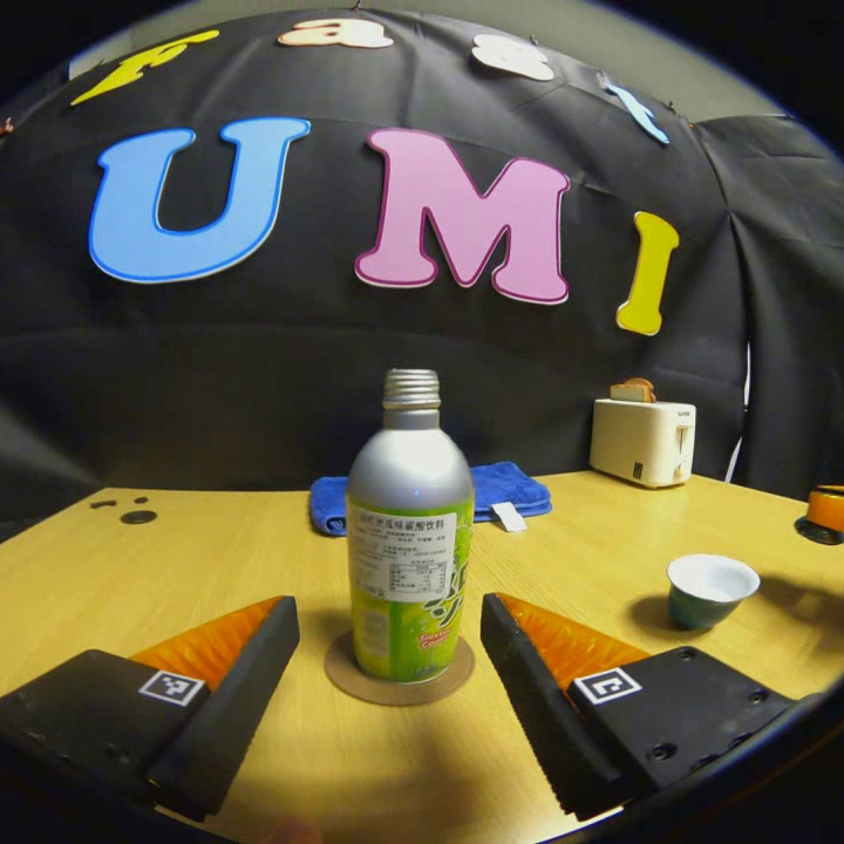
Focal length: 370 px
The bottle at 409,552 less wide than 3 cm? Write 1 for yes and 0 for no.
0
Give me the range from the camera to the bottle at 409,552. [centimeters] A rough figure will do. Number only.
15
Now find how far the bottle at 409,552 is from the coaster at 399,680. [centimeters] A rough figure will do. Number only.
10
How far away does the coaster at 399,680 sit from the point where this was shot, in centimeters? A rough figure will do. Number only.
16
